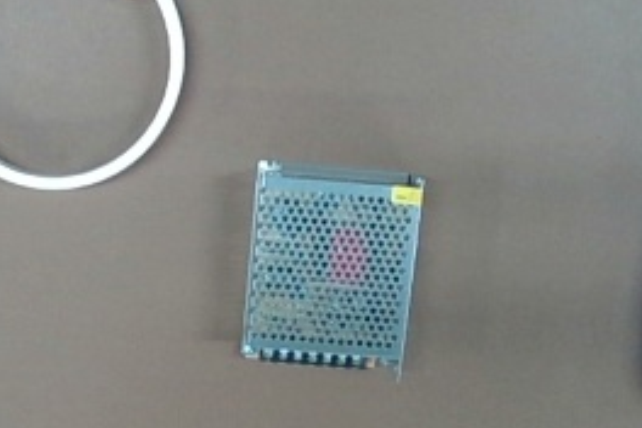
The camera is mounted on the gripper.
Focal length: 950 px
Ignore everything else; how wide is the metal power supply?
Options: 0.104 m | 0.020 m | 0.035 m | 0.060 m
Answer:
0.104 m
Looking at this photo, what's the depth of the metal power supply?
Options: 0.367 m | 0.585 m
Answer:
0.585 m
